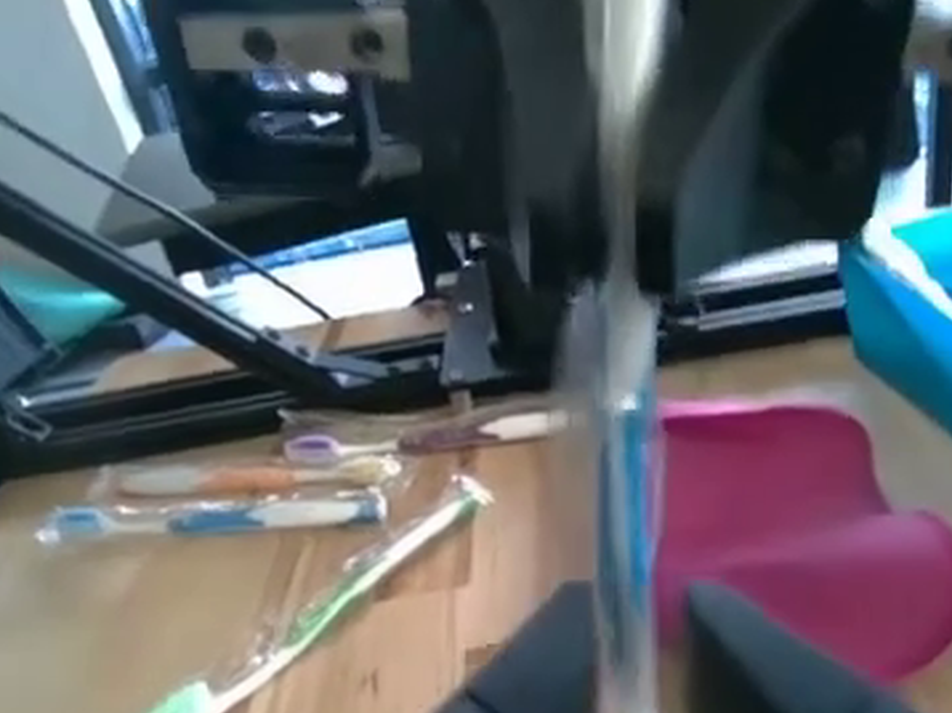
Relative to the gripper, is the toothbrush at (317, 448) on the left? yes
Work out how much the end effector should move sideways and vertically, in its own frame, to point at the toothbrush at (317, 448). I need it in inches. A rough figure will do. The gripper should go 6 in left and 4 in down.
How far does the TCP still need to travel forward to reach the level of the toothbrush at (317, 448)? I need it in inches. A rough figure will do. About 14 in along the axis.
